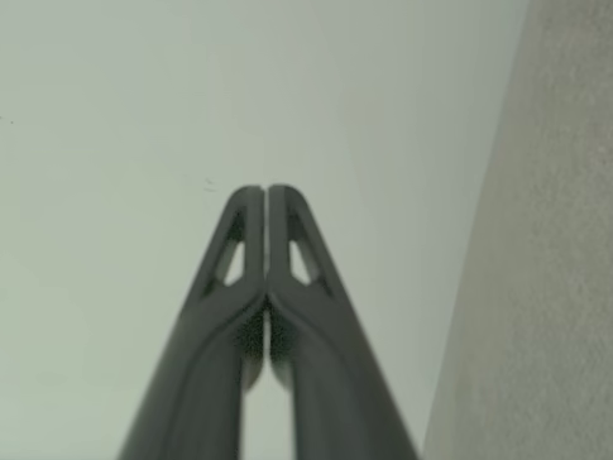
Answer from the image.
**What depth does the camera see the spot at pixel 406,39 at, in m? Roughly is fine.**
0.49 m

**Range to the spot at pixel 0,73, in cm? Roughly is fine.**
48 cm

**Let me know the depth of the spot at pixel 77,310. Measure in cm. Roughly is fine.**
63 cm

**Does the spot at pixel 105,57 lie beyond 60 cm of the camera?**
No

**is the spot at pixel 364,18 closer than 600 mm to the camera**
Yes

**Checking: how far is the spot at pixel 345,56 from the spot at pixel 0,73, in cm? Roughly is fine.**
28 cm

